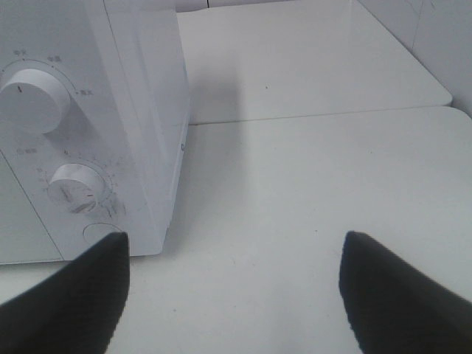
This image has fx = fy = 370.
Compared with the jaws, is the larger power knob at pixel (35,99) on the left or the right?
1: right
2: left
2
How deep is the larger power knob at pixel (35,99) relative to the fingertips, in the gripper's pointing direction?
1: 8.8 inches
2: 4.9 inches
2
